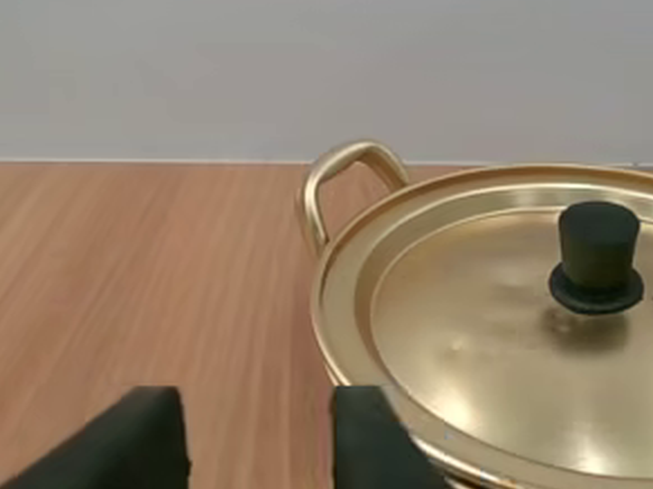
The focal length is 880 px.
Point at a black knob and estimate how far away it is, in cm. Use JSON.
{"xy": [600, 256], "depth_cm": 24.4}
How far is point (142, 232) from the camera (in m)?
0.440
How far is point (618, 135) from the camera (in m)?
0.487
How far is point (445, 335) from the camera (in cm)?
25.1
